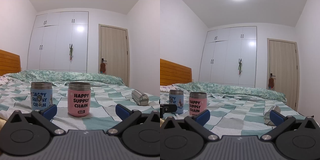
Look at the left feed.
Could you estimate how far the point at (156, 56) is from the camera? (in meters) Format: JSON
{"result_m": 1.236}
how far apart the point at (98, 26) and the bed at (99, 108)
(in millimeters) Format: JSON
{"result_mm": 2529}
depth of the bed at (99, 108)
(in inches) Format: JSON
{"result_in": 14.1}
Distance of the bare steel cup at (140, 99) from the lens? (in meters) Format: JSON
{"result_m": 0.361}
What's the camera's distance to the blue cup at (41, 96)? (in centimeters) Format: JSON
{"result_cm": 26.4}
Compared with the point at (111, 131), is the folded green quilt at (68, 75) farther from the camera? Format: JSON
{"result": true}
